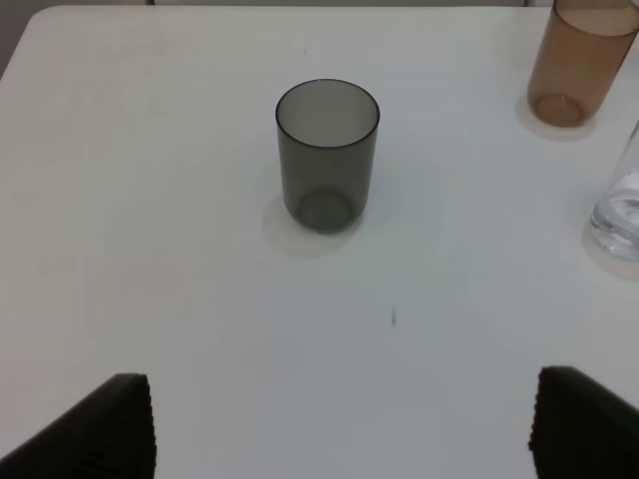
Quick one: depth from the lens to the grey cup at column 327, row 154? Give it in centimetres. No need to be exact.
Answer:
38 cm
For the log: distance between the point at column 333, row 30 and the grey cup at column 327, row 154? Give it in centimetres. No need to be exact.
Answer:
31 cm
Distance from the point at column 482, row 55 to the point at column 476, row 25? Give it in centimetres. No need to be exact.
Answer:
5 cm
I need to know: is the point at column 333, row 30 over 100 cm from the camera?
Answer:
no
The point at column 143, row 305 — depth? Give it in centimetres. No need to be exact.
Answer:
42 cm
